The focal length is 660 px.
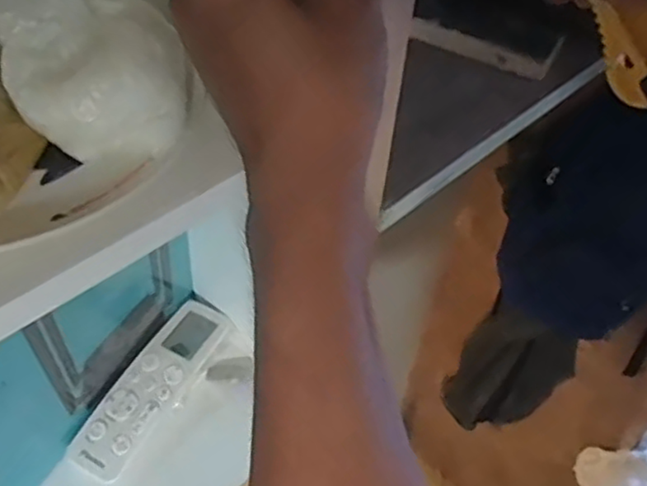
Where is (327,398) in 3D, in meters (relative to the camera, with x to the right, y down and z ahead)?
(0.001, 0.053, 0.224)

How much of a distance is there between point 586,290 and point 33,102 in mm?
1043

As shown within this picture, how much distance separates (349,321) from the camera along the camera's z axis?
9.30 inches

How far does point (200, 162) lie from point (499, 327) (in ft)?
4.425

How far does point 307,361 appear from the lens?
0.226 m

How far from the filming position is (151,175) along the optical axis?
31.2 centimetres

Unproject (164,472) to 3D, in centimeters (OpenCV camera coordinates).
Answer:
(-13.1, 18.8, 54.1)

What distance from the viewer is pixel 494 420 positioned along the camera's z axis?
70.47 inches

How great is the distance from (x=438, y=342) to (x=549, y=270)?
0.936 m

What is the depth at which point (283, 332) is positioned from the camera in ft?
0.744

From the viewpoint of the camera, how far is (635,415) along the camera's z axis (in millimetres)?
1514

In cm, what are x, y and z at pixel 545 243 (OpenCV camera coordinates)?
(38.8, 0.2, 116.2)

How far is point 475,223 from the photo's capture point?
1.560 meters

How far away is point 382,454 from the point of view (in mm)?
227

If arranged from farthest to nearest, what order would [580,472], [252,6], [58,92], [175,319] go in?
[580,472]
[175,319]
[58,92]
[252,6]

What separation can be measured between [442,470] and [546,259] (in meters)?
1.385

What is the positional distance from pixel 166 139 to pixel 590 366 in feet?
4.569

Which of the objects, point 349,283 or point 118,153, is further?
point 118,153

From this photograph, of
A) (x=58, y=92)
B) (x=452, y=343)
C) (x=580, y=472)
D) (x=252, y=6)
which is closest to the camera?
(x=252, y=6)

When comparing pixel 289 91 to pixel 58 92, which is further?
pixel 58 92

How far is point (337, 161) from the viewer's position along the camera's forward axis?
0.784ft

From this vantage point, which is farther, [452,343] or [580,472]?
[452,343]

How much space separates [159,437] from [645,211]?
834 millimetres
